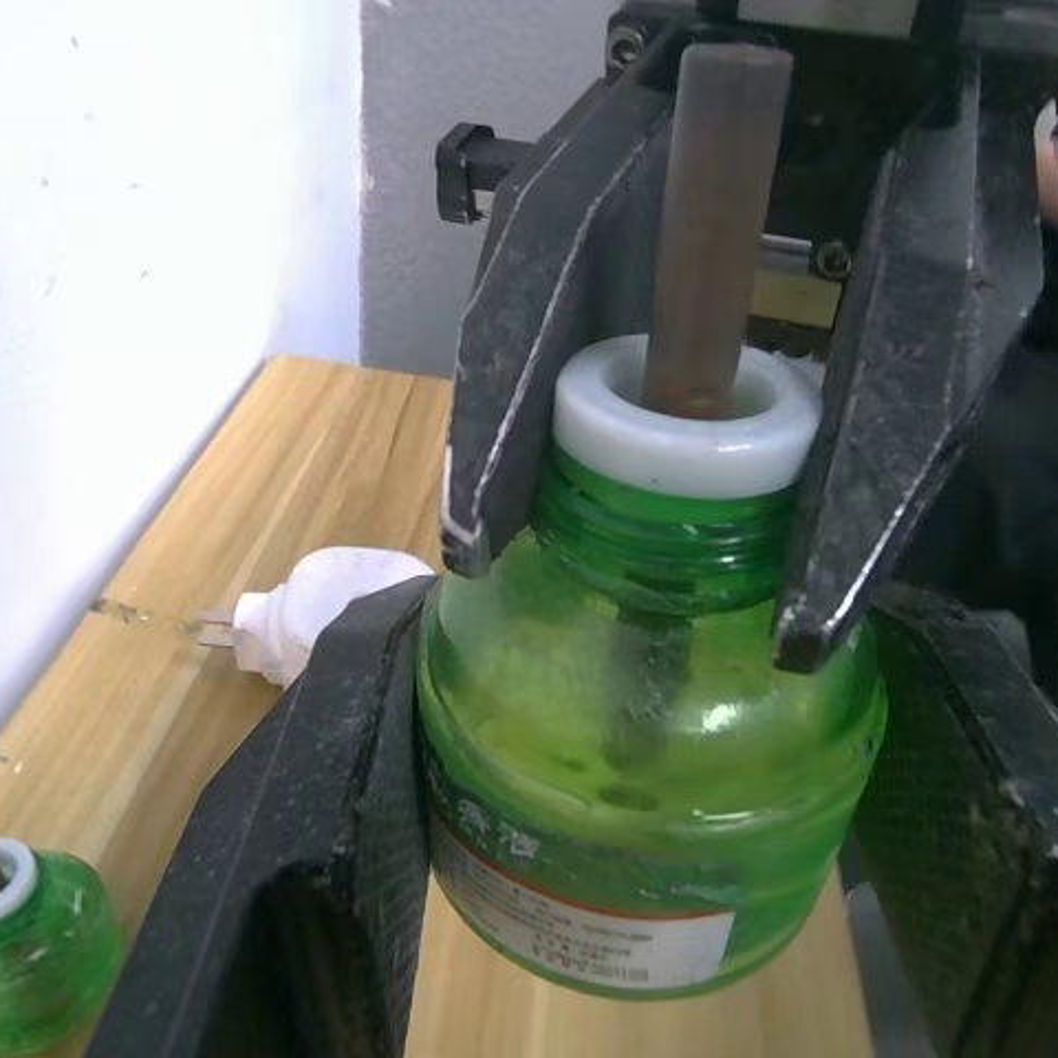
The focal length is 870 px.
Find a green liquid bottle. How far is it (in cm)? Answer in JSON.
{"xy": [649, 752], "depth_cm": 6.5}
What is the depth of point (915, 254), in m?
0.07
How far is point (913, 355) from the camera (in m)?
0.07
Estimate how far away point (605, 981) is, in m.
0.07
